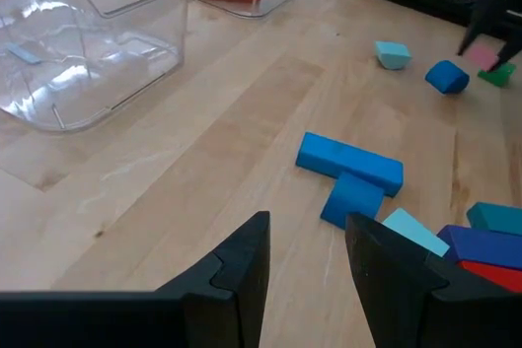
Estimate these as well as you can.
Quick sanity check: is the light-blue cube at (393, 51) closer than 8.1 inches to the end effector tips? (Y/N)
N.
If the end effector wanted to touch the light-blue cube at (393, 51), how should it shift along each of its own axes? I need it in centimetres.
11.8 centimetres right; 6.3 centimetres up; 27.9 centimetres forward.
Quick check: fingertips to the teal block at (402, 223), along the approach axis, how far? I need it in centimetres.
7.3 centimetres.
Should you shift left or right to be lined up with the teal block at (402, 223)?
Right.
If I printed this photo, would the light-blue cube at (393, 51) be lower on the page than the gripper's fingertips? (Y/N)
N.
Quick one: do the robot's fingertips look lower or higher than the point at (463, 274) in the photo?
Higher.
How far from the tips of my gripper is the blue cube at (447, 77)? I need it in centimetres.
31.1 centimetres.
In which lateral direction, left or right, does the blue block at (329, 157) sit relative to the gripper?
Right.
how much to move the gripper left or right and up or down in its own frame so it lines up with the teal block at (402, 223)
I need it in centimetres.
6.5 centimetres right; 3.7 centimetres down.
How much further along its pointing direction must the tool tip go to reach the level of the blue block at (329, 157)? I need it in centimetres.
11.8 centimetres.
